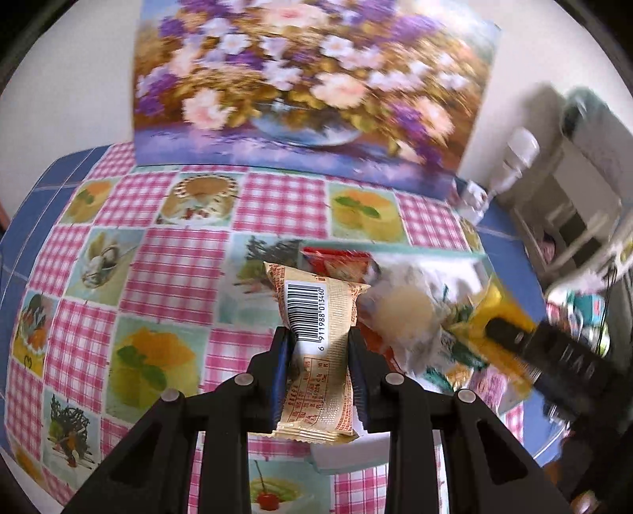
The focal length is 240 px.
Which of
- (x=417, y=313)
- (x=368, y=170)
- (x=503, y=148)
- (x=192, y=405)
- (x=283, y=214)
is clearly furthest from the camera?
(x=503, y=148)

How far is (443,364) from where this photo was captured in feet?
0.696

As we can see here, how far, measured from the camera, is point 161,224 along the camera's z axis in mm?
277

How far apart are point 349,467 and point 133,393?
217mm

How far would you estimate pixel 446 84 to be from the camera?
253 mm

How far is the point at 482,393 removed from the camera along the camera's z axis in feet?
0.627

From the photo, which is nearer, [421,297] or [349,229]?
[421,297]

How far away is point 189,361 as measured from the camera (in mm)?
202

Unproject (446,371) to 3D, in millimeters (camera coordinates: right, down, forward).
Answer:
(135, 103, 209)

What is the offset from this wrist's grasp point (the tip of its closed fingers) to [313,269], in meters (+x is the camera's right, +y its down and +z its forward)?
(-0.002, -0.036, 0.112)

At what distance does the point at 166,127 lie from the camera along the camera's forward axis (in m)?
0.292

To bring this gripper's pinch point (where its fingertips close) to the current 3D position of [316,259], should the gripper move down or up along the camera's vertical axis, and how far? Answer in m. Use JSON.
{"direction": "up", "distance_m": 0.046}

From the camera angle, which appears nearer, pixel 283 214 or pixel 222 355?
pixel 222 355

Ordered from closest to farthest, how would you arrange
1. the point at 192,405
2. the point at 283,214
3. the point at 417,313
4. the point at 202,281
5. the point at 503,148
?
1. the point at 192,405
2. the point at 417,313
3. the point at 202,281
4. the point at 283,214
5. the point at 503,148

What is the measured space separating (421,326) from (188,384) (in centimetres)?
22.7

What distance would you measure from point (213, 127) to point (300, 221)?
0.212 metres

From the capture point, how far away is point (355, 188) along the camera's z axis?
371 millimetres

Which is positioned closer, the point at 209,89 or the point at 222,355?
the point at 222,355

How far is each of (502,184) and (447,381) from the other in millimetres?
273

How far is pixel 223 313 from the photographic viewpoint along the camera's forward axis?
235mm

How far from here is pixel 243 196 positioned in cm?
32.2

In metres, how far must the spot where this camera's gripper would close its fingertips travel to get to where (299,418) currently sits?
0.049

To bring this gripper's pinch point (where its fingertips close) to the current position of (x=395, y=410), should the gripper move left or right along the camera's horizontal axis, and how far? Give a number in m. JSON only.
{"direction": "right", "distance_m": 0.025}

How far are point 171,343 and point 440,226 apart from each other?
0.416 m

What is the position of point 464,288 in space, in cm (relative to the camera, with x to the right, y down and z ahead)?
(21.5, 2.4, 30.3)

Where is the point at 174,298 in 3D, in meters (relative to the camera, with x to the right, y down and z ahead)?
(-0.153, 0.029, 0.231)

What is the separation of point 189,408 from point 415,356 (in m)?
0.213
